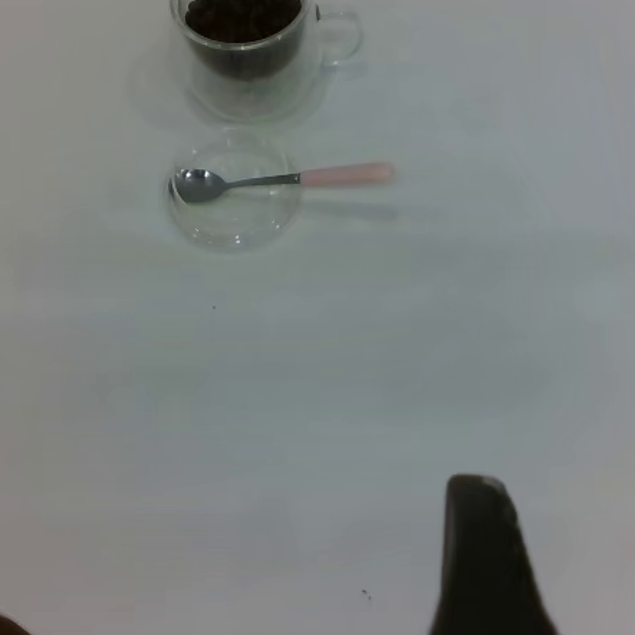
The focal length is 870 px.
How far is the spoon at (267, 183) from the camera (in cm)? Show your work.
True size ≈ 13.5 cm
Edges: (176, 186), (388, 180)
Apparent size = sqrt((388 - 176)^2 + (186 - 180)^2) = 212 px
Distance = focal length * true size / apparent size = 870 * 13.5 / 212 = 55.4 cm
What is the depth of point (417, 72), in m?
0.595
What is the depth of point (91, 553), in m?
0.452
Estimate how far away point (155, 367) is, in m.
0.500
